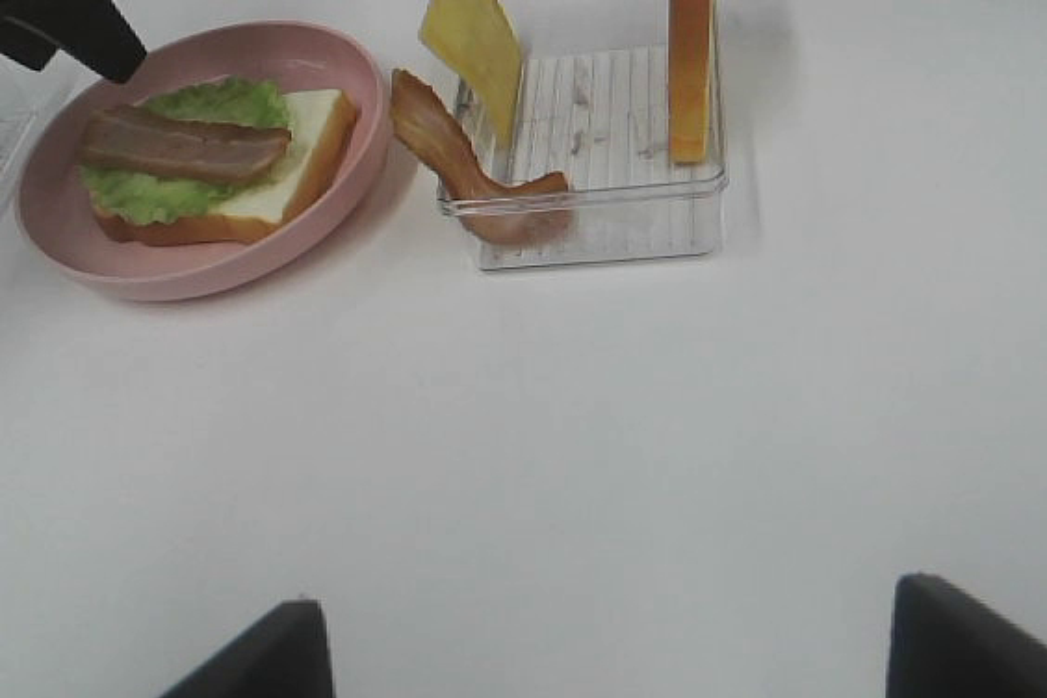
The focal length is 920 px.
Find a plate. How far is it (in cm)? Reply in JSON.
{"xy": [303, 56], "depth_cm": 56.1}
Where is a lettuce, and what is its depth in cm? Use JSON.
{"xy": [145, 199], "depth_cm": 48.5}
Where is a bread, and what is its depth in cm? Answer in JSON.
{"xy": [323, 116], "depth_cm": 51.1}
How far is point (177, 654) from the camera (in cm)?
36.5
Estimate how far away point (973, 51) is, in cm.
50.5
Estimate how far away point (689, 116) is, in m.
0.459
